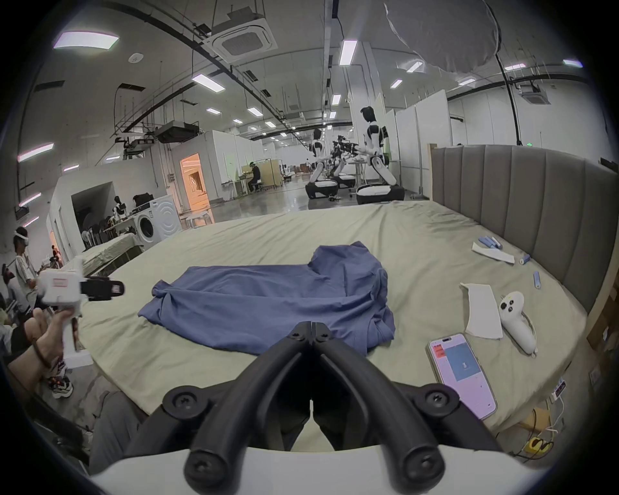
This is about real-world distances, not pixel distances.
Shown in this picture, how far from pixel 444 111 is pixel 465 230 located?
8.003 feet

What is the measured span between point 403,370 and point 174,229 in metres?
3.384

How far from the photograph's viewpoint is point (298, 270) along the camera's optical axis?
461 millimetres

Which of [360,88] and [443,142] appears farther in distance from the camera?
[360,88]

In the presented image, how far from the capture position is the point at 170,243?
39.03 inches

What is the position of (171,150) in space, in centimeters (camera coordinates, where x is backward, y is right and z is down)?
(-595.4, -617.8, -435.7)

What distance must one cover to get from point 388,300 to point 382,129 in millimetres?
2584

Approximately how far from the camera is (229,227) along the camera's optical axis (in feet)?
3.413

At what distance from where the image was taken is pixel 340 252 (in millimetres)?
481

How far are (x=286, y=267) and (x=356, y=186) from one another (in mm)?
4941

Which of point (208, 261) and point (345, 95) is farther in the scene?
point (345, 95)

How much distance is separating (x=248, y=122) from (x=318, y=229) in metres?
8.738

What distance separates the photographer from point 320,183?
12.688ft

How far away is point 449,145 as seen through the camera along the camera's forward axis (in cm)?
177.1

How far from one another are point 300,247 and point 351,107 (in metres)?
6.546

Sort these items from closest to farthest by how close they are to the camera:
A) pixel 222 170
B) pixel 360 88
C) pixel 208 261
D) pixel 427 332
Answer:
pixel 427 332 < pixel 208 261 < pixel 360 88 < pixel 222 170

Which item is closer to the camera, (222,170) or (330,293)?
(330,293)

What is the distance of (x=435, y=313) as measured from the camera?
0.268m

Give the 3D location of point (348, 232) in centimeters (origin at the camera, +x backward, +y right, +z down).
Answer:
(-68.1, 14.6, -5.6)

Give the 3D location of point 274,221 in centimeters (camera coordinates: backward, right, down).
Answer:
(-99.8, -19.4, -14.6)

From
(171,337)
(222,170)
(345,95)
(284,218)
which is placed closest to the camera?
(171,337)

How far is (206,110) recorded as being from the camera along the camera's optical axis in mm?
6094

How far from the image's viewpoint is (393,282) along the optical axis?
373 millimetres
